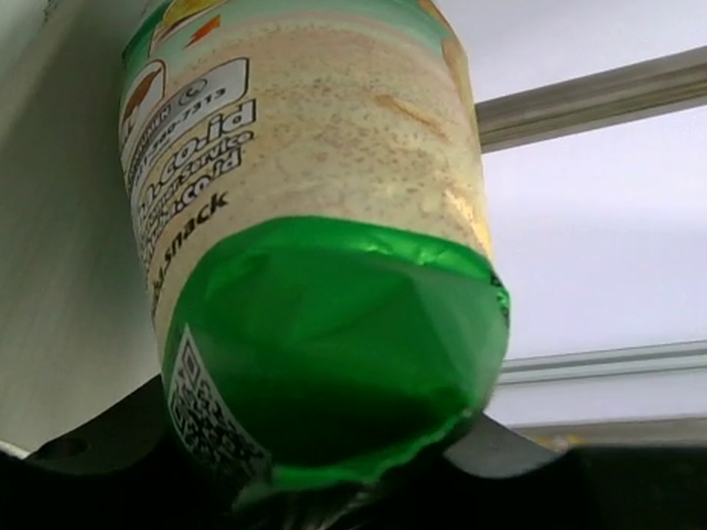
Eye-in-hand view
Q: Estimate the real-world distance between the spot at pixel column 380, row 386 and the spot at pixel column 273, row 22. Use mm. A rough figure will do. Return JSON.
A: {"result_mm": 63}
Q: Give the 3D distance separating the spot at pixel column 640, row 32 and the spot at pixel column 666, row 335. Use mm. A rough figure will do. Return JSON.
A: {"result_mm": 487}
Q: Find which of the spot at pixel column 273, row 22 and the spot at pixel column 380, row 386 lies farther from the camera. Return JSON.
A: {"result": "spot at pixel column 273, row 22"}
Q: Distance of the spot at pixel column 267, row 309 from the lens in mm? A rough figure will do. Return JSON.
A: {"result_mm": 65}
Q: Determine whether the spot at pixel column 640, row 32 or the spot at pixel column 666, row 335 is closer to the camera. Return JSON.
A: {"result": "spot at pixel column 640, row 32"}
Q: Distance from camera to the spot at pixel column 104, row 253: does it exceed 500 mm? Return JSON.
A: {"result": false}
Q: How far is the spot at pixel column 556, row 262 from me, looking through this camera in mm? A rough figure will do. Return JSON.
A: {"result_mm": 653}
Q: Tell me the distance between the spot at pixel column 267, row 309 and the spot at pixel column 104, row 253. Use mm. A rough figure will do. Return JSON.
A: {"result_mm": 155}
